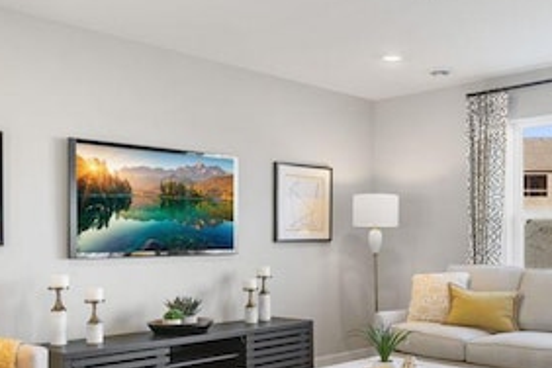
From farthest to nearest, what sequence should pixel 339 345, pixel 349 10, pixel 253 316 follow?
1. pixel 339 345
2. pixel 253 316
3. pixel 349 10

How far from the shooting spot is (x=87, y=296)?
13.1ft

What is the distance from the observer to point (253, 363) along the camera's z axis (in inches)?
174

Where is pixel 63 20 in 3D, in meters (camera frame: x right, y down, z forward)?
(-1.29, -1.00, 4.22)

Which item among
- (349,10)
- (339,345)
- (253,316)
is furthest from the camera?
(339,345)

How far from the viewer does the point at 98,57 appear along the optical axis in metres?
4.41

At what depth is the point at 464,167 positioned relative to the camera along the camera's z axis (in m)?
5.38

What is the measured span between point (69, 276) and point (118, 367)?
709 millimetres

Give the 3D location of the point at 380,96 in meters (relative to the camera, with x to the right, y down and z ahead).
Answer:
(1.01, -0.82, 6.05)

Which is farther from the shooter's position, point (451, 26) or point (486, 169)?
point (486, 169)

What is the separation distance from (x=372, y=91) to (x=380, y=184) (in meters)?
0.91

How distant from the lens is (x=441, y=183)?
18.4ft

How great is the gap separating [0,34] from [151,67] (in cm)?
98

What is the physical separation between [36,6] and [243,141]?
69.0 inches

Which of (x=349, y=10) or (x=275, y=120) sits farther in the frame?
(x=275, y=120)

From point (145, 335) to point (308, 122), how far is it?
2348 millimetres

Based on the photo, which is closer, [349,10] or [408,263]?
[349,10]

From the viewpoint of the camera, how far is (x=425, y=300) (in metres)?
4.68

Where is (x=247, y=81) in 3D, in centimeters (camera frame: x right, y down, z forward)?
(-20, -80, 520)

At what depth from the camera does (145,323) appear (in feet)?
14.6

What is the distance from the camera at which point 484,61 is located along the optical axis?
480 centimetres

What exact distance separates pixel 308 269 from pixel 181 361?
1.59 metres

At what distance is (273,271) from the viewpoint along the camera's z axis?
523cm
